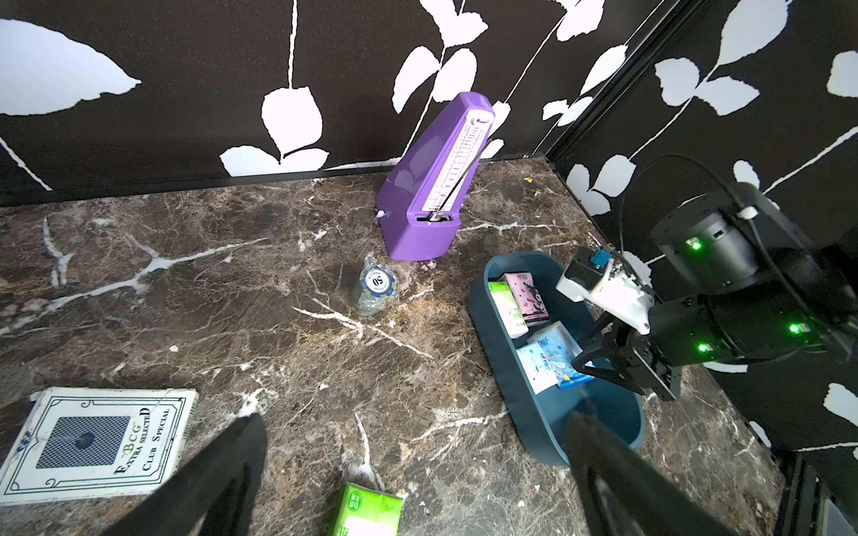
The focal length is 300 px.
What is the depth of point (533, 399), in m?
0.316
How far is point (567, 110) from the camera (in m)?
0.669
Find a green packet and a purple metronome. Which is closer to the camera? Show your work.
Green packet: pixel (368, 514), depth ≈ 24.5 cm
Purple metronome: pixel (421, 196), depth ≈ 36.2 cm
Depths: 24.5 < 36.2
Closer to the camera: green packet
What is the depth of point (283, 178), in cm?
41.9
